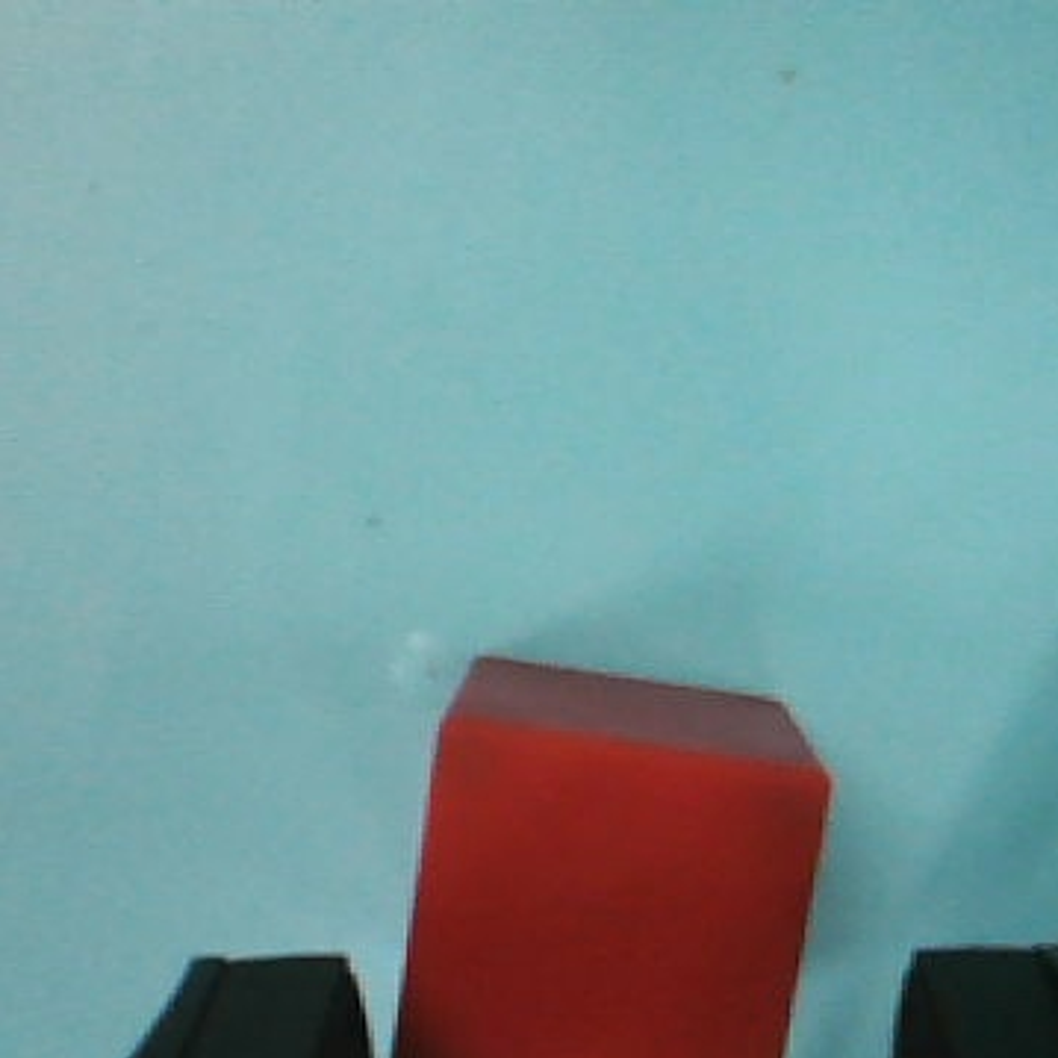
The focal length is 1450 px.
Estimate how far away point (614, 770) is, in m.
0.128
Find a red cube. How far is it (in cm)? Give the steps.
Position in the image: (608, 912)
Endpoints: (418, 874), (806, 932)
Size in the image = sqrt((806 - 418)^2 + (932 - 874)^2) = 392 px
Real size: about 3.5 cm
Distance = focal length * real size / size in the image = 1450 * 3.5 / 392 = 12.9 cm
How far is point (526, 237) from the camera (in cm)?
16.0
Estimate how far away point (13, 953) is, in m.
0.170
